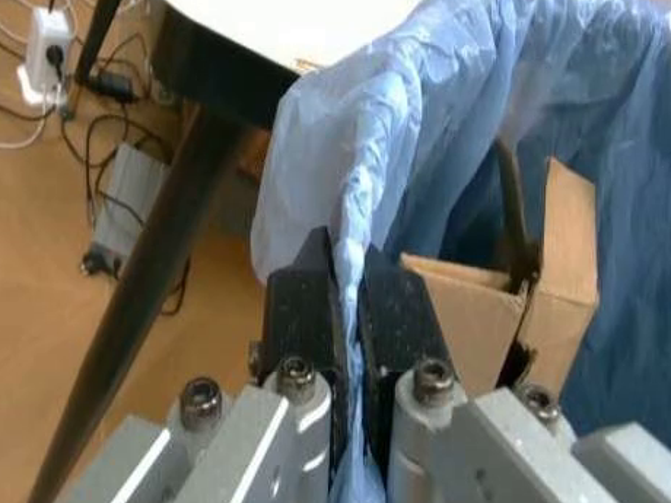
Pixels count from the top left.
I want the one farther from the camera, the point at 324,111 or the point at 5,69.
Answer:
point at 5,69
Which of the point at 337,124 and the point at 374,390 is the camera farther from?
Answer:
point at 337,124
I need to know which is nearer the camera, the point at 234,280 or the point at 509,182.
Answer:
point at 509,182
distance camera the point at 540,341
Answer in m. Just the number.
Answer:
0.200
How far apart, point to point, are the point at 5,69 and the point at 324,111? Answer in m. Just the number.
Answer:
1.195
